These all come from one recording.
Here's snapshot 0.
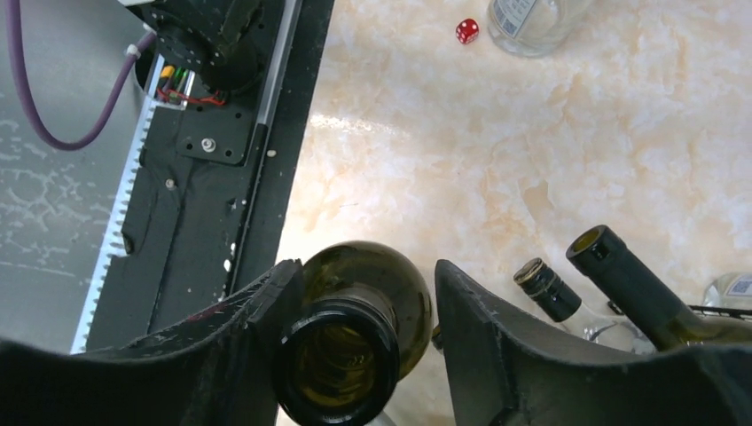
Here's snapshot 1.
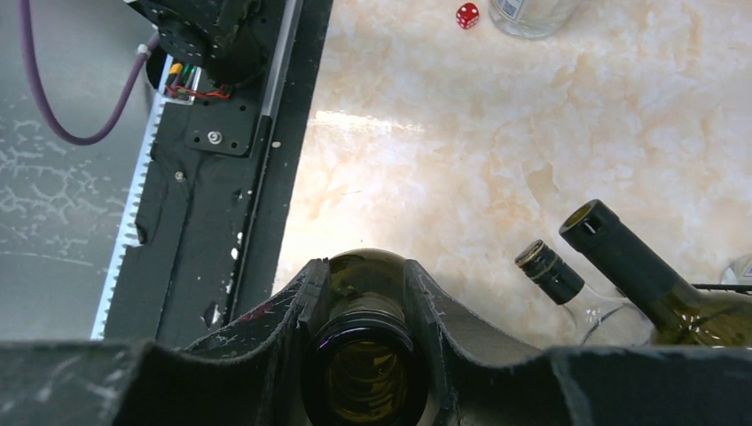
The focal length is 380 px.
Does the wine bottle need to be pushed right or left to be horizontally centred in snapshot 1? left
